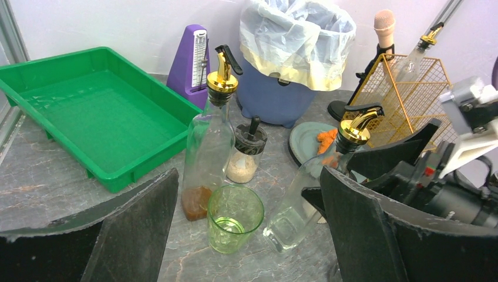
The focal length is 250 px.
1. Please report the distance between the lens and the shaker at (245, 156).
It's about 463 millimetres away.
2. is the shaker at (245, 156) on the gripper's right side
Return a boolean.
false
